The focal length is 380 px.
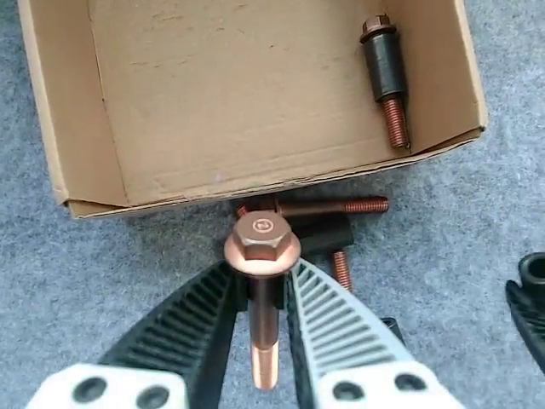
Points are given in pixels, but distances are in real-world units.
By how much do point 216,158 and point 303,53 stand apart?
0.079m

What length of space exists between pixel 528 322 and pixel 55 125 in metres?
0.202

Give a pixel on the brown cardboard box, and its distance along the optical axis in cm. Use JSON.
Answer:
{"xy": [213, 94], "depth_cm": 22.0}

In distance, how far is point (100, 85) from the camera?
0.716ft

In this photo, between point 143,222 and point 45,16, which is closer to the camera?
point 45,16

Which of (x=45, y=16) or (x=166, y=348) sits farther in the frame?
(x=45, y=16)

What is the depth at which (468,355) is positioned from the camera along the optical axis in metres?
0.207

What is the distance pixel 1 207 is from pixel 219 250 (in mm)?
125

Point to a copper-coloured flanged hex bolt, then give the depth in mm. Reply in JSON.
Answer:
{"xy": [262, 247], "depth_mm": 107}

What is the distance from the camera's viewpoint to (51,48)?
0.171m

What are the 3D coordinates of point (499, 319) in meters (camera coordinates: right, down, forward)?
(0.123, 0.062, 0.208)

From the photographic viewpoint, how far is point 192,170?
21.6 cm

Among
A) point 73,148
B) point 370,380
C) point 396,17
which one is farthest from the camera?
point 396,17

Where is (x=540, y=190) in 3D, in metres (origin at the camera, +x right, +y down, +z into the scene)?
(0.147, -0.007, 0.211)

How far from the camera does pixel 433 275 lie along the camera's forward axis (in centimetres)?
20.7

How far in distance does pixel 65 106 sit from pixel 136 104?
0.051 meters

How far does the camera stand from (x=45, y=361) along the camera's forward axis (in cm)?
21.1

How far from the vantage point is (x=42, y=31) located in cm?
16.5

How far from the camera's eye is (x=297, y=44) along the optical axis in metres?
0.222
